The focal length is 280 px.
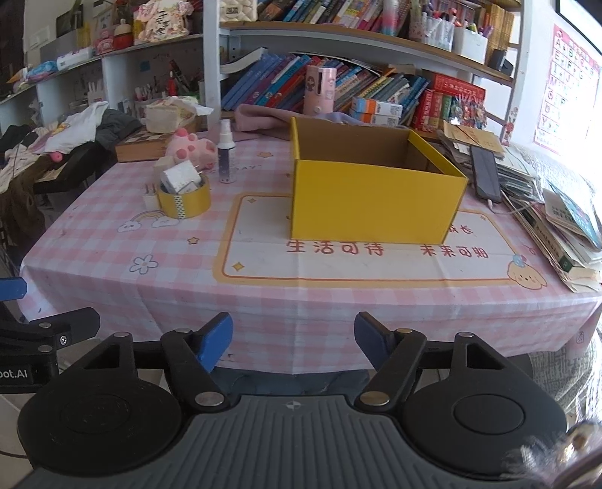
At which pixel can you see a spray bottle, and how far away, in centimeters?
(226, 150), 46.8 centimeters

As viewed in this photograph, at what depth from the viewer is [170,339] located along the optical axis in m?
0.085

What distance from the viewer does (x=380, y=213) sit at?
36.2 cm

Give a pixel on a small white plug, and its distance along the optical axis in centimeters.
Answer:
[150,199], 42.3 centimeters

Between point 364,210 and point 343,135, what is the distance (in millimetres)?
215

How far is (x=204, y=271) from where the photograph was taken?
336mm

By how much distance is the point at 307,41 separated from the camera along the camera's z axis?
0.768 meters

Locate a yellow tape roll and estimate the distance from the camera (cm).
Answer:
(184, 201), 40.2 cm

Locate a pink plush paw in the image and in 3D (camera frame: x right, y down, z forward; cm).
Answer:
[189,149], at (-19.7, -19.8, 50.0)

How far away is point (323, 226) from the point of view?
0.378 metres

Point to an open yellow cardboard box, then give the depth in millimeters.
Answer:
(372,196), 344 millimeters

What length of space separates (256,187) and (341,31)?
0.528m

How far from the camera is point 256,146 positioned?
0.661m

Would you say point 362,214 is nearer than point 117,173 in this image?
Yes

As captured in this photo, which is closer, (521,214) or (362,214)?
(362,214)

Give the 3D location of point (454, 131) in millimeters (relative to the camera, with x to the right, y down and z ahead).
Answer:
(456, -333, 638)

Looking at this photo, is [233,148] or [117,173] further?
[117,173]

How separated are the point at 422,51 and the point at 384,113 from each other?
253 millimetres

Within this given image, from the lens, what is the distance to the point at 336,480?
3.5cm

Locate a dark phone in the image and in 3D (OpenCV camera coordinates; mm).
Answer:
(485, 173), at (472, -186, 545)

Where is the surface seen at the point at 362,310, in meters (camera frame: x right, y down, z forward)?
(0.083, 0.070, 0.316)

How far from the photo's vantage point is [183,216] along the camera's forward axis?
415 millimetres

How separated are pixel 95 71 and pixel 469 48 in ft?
4.692
